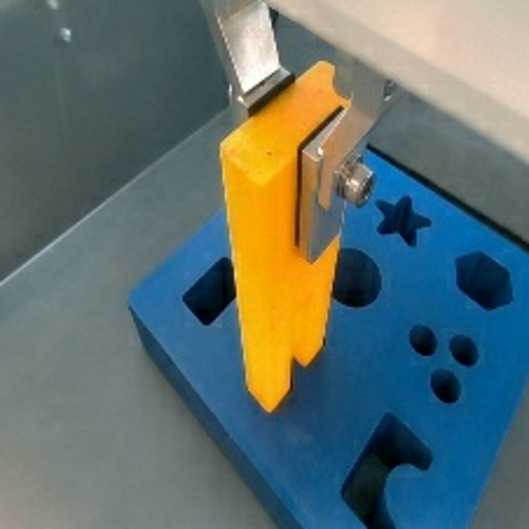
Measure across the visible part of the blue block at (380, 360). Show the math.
Physical size ≈ 24.2 cm
Endpoints: (239, 468), (522, 253)
Size in pixels = √((522 − 239)² + (468 − 253)²) = 355 px
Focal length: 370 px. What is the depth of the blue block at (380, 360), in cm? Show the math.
Depth = focal length × physical size / size in pixels = 370 × 24.2 / 355 = 25.2 cm
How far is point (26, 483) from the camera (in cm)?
24.6
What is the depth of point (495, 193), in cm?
35.1
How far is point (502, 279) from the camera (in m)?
0.276
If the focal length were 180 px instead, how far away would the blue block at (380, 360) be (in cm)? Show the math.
Depth = focal length × physical size / size in pixels = 180 × 24.2 / 355 = 12.3 cm
